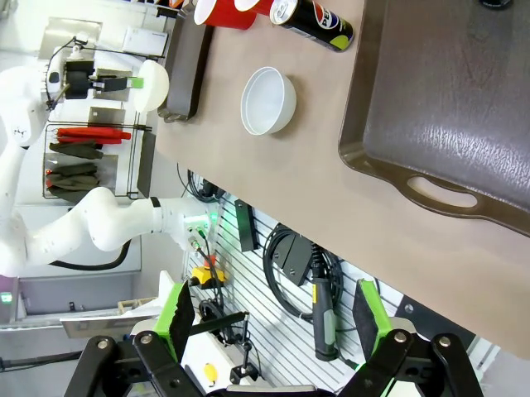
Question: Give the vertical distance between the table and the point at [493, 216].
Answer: Its height is 2.7 cm.

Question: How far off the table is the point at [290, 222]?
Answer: Its height is 0.0 cm.

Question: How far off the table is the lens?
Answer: The camera is at 33.8 cm.

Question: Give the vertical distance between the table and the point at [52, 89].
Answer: Its height is 37.2 cm.

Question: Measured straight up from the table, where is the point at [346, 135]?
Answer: It's 2.5 cm up.

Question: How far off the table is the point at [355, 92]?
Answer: Its height is 2.6 cm.

